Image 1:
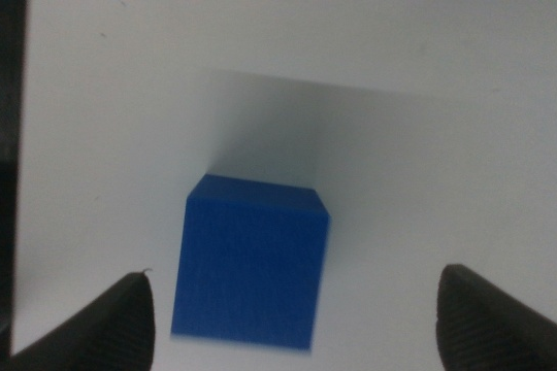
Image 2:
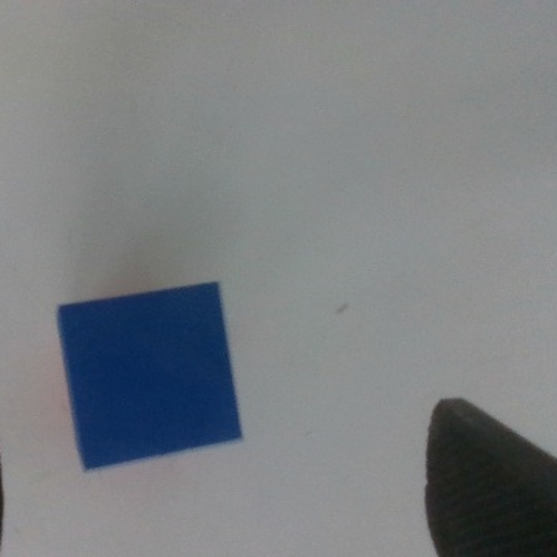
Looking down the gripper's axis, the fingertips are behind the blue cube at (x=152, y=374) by 9 cm.
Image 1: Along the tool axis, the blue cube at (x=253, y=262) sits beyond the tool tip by 5 cm.
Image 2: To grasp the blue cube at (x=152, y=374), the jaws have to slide left.
